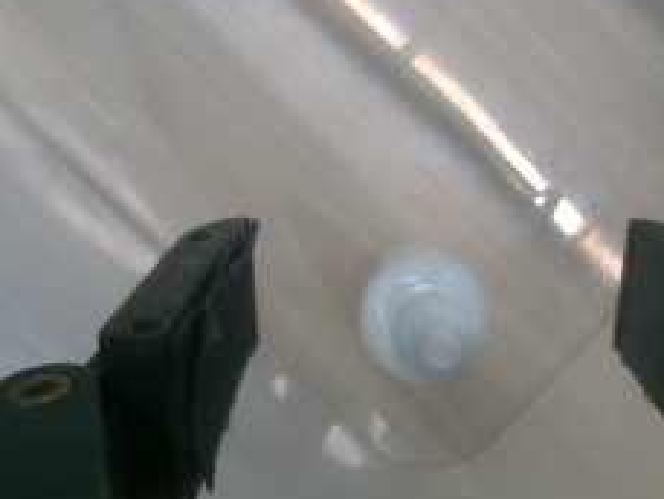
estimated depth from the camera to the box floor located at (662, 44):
192 millimeters
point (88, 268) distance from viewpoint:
204 millimeters
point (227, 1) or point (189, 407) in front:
Point (189, 407)
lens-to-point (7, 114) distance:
201 millimeters
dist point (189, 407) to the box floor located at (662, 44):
189 millimeters
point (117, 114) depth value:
200 millimeters
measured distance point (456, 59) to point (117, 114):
108 millimeters
